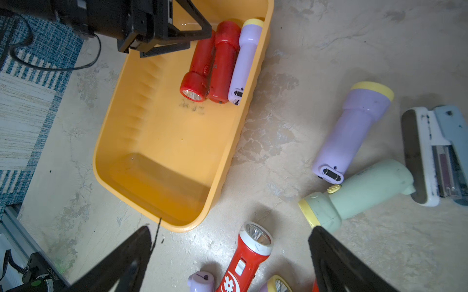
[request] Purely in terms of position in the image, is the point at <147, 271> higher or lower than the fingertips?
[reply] lower
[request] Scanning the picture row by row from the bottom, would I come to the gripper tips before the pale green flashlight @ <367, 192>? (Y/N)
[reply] Y
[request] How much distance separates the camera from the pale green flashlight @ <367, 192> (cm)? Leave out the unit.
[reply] 18.9
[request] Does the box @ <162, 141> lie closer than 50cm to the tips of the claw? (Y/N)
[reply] Y
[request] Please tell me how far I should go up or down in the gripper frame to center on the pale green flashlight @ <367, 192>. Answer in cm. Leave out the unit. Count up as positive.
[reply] -4.2
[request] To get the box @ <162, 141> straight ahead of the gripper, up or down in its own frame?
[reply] down
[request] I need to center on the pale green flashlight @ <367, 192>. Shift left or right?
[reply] right
